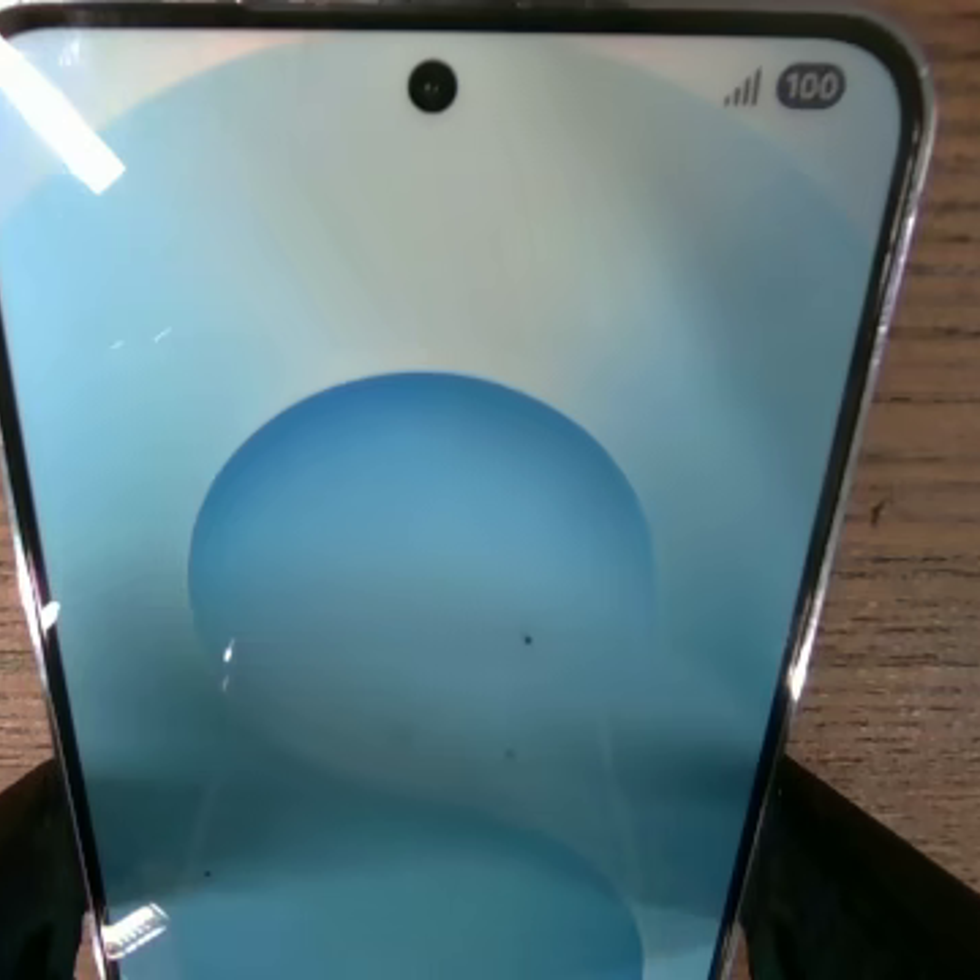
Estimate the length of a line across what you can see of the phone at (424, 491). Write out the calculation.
Actual span: about 7.3 cm
Opposite edges: (9, 491), (842, 491)
Span in the image = 842 - 9 = 833 px
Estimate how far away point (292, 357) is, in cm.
7.2
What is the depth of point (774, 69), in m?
0.07
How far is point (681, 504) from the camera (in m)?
0.08
